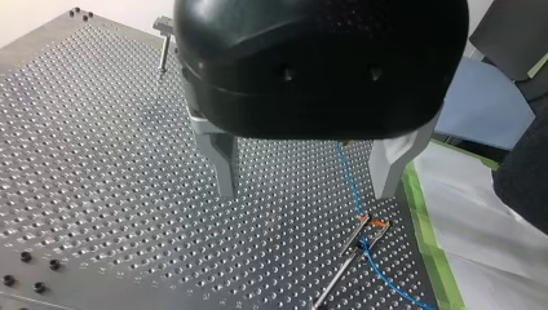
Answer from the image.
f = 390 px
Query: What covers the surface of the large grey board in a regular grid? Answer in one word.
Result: Holes
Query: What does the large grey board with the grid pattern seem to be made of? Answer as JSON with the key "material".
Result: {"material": "metal"}
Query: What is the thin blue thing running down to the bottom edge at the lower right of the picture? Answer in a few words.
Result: A blue cable
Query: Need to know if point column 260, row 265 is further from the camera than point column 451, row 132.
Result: nope
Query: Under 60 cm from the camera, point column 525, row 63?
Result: nope
